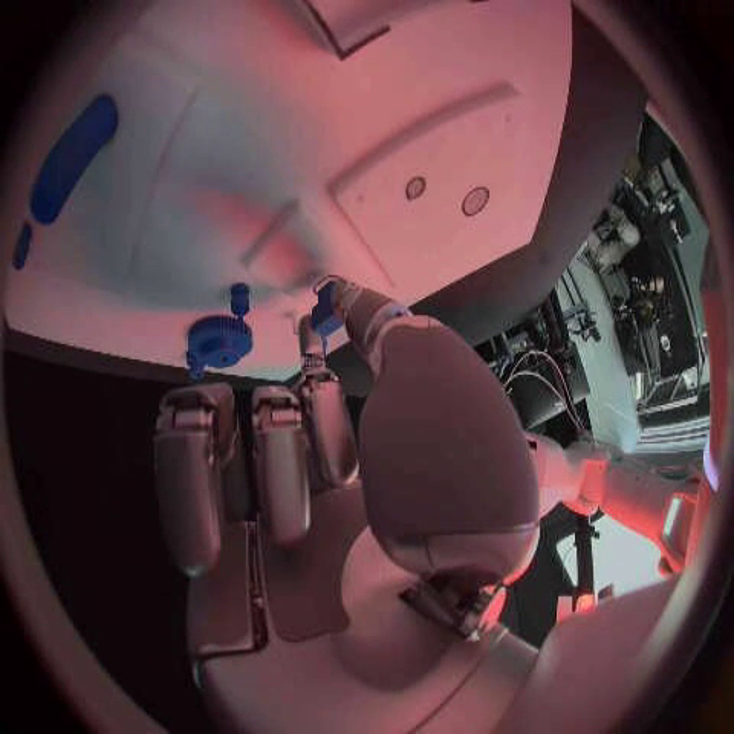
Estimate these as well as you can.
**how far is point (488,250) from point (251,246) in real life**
around 20.6 cm

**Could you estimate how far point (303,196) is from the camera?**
around 9.3 cm

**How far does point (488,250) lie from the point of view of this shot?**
around 17.0 cm

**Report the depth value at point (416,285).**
around 19.4 cm

